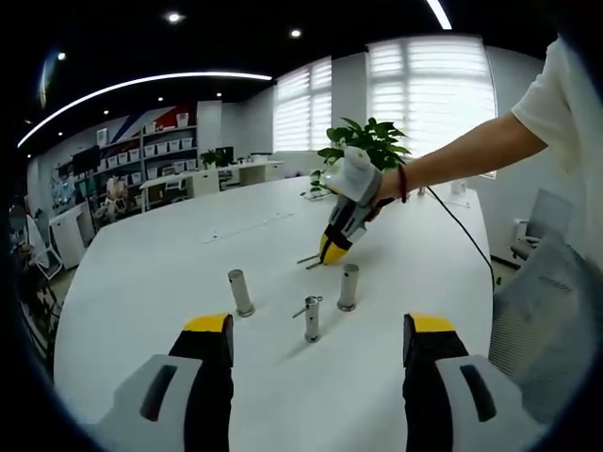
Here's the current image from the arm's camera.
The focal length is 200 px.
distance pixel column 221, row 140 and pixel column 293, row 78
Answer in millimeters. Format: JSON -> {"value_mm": 2581}
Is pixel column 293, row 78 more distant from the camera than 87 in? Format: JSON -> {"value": true}
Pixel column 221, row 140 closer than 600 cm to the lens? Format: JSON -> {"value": true}
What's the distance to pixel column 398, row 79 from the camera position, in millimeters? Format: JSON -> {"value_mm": 1870}
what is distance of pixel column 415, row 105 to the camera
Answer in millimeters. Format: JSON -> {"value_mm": 1864}
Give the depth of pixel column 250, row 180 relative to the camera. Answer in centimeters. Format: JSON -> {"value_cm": 364}
